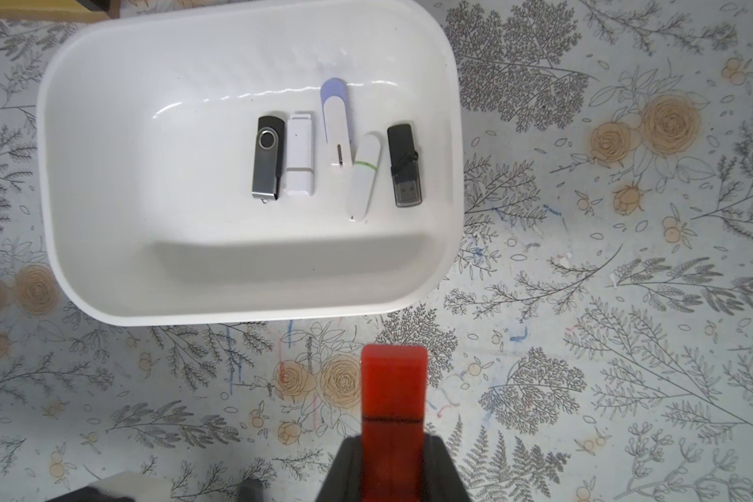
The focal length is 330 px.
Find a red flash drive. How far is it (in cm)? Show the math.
Location: (394, 367)
Endpoints: (362, 437), (423, 437)
Span in pixels = 423 - 362 = 61 px
True span ≈ 1.6 cm
Distance = focal length * true span / span in pixels = 330 * 1.6 / 61 = 8.7 cm
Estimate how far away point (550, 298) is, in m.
0.237
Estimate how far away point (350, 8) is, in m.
0.181
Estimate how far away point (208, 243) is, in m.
0.252
